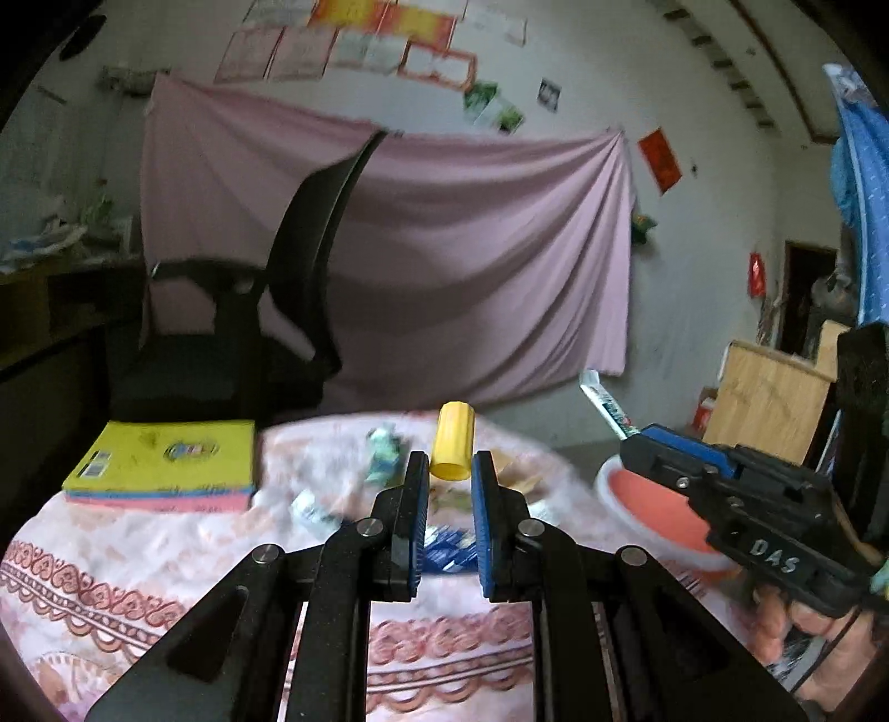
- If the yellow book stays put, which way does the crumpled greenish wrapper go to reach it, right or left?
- Left
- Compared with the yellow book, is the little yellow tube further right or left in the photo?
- Right
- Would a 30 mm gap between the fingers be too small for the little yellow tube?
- No
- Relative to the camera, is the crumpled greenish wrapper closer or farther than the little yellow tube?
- Farther
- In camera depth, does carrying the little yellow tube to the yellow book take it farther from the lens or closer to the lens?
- Farther
